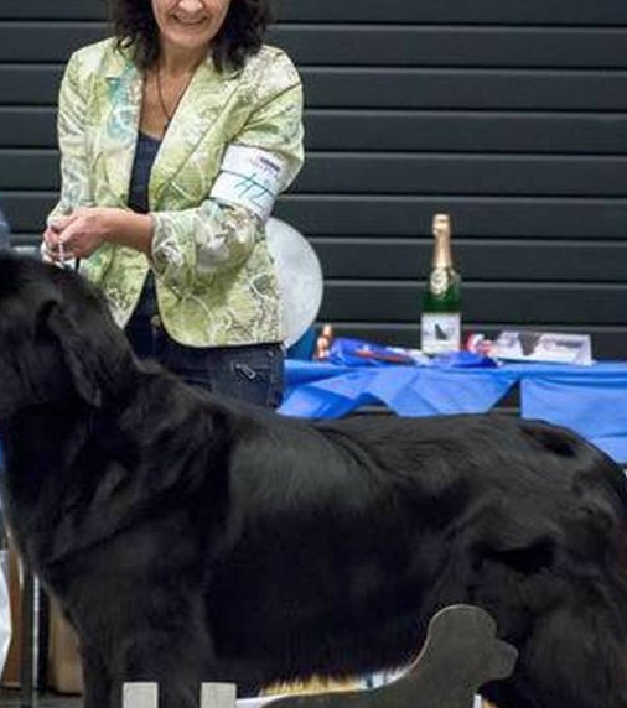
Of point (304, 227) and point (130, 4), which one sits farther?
point (304, 227)

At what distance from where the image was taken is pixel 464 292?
13488 mm

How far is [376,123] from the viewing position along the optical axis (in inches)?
532

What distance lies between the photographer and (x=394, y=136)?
1353 cm

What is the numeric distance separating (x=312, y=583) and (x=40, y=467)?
0.58 meters

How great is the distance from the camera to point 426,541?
7.90 metres

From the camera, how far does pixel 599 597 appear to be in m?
7.92

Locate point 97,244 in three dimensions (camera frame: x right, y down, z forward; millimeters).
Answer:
(-434, -220, 8122)

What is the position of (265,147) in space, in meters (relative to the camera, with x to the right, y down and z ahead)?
(-0.10, -0.44, 8.59)

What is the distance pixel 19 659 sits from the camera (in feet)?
38.8

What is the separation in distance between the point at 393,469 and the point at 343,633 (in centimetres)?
34

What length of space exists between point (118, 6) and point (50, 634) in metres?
3.80

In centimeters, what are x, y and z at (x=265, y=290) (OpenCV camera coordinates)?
(-10, -14, 867)

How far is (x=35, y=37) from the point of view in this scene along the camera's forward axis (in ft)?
44.4

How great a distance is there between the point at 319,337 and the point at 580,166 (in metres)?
1.41

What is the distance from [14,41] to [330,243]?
4.13ft

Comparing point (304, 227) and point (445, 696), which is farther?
point (304, 227)

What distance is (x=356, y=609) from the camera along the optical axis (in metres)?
7.92

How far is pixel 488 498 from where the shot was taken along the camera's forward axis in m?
7.91

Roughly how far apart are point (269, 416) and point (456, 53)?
5575 mm
